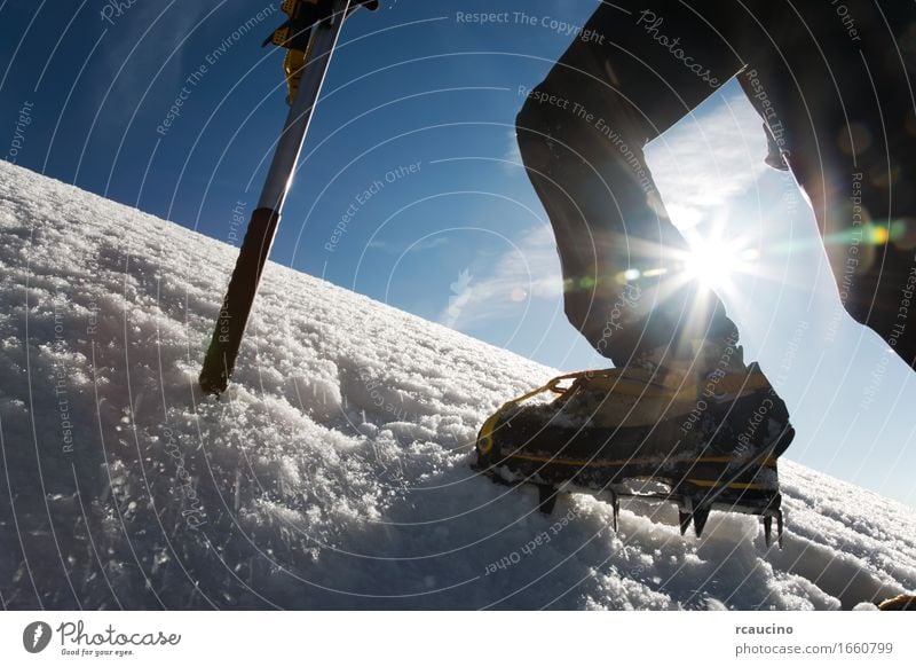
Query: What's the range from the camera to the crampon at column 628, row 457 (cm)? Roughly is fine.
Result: 59 cm.
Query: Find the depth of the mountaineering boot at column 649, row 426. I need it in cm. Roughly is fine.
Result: 60 cm.
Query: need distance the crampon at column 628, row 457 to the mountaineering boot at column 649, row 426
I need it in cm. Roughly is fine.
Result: 4 cm.
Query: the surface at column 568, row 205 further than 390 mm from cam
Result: Yes.
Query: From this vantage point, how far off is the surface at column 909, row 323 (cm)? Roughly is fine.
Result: 48 cm.
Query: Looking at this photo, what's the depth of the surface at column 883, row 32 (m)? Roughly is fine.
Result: 0.47 m.
